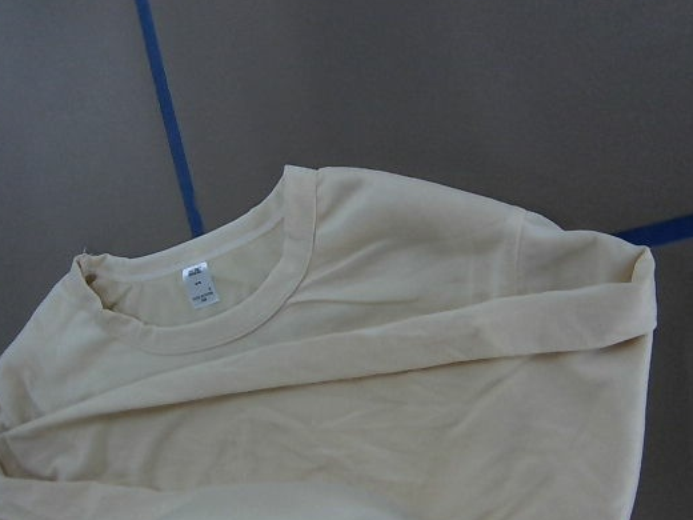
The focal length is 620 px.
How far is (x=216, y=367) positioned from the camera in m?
0.369

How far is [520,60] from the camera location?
0.288 m

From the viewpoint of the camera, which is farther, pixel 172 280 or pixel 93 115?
pixel 93 115

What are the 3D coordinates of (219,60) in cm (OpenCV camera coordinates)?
(-7.5, -11.7, 36.4)

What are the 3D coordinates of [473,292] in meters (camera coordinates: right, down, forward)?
(0.062, 0.016, 0.298)

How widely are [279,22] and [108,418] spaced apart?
27.8 cm

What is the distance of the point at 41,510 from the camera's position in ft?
1.424

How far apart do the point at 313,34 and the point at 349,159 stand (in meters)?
0.071

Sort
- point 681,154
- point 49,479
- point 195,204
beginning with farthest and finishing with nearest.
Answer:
point 49,479
point 195,204
point 681,154

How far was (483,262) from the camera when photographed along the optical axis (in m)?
0.293

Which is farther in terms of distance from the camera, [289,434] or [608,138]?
[289,434]

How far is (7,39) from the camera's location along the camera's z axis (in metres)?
0.451

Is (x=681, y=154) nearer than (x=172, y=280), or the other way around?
(x=681, y=154)

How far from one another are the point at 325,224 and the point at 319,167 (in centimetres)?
3.4

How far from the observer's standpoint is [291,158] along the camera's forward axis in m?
0.346

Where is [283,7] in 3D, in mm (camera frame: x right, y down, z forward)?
(-35, -140, 342)

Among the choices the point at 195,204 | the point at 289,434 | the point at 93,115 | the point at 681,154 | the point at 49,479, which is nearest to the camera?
the point at 681,154

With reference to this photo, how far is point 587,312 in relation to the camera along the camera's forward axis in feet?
0.882

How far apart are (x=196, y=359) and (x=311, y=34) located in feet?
0.665

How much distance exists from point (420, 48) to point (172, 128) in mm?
165

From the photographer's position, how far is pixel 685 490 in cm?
26.7

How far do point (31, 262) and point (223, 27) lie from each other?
8.79 inches

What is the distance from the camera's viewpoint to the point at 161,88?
0.386 metres
